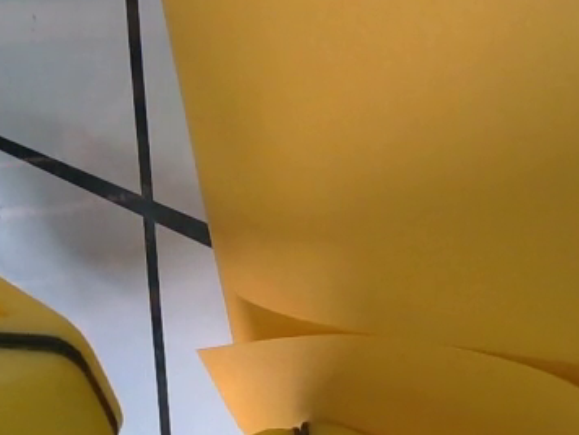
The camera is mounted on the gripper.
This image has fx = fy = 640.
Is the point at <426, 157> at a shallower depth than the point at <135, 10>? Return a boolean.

True

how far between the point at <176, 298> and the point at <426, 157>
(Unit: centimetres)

6.3 centimetres

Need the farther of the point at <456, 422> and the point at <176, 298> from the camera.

The point at <176, 298>

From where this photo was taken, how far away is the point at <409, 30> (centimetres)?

6.7 centimetres

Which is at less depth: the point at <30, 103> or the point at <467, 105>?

The point at <467, 105>

